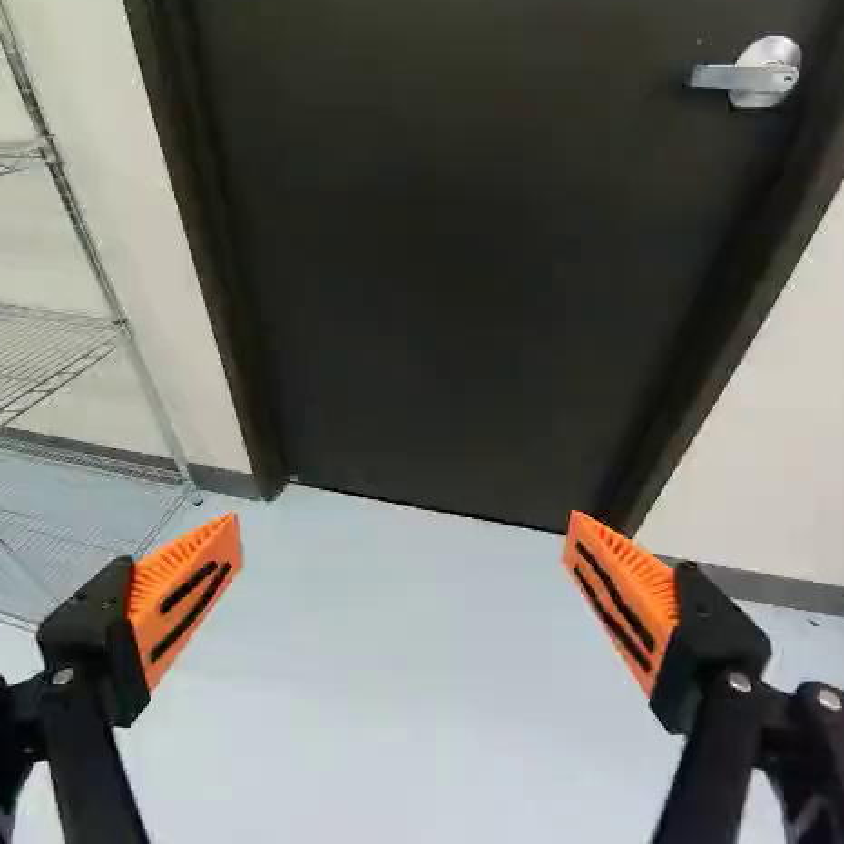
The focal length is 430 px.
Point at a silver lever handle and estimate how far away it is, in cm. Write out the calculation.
Position in the image: (748, 73)
Endpoints: (739, 55), (762, 108)
Size in the image = √((762 − 739)² + (108 − 55)²) = 58 px
True size ≈ 7.9 cm
Depth = focal length × true size ÷ size in the image = 430 × 7.9 ÷ 58 = 58.6 cm
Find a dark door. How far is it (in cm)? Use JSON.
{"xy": [434, 247], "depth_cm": 81.6}
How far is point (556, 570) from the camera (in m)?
1.10
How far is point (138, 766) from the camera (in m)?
0.77
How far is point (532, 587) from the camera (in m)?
1.07
